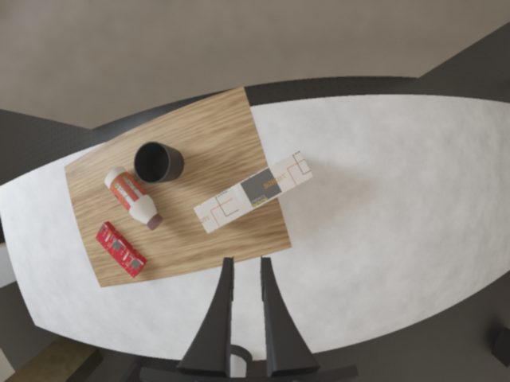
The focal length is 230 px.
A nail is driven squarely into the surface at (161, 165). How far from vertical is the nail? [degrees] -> 0 degrees.
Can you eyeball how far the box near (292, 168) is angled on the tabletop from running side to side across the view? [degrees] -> 29 degrees.
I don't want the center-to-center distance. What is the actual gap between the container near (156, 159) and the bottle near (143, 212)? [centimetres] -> 3.0 cm.
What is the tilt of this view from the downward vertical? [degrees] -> 5 degrees.
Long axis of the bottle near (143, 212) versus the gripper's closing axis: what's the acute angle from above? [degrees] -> 44 degrees.
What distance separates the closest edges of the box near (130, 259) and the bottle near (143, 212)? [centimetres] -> 6.6 cm.
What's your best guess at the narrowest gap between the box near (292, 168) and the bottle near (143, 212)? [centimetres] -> 7.6 cm.
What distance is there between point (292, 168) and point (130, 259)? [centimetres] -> 33.5 cm.
